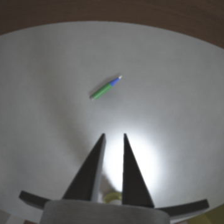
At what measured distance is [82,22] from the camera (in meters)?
0.300

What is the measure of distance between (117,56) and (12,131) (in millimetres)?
398

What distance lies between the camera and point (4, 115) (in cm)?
33.7

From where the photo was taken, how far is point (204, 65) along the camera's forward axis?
32.8cm

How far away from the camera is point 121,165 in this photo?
37.6 centimetres

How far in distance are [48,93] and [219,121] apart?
56.7 cm

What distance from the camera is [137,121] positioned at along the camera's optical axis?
1.157ft

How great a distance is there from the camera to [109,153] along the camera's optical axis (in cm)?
36.7

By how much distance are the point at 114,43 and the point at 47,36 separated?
191mm

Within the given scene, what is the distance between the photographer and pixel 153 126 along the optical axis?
35.7 cm

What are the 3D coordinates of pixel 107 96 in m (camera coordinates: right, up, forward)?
(-0.011, 0.041, 0.338)

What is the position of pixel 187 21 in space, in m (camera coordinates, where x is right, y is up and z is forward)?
(0.804, 1.014, 1.052)

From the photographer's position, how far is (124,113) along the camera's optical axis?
348 mm

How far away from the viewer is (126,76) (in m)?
0.331

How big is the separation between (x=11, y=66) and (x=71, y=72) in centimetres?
20.9

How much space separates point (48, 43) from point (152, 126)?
37.4 centimetres

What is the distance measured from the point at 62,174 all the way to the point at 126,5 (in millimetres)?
1443

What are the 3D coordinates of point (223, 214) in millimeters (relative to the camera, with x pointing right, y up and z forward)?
(1300, -1264, 831)
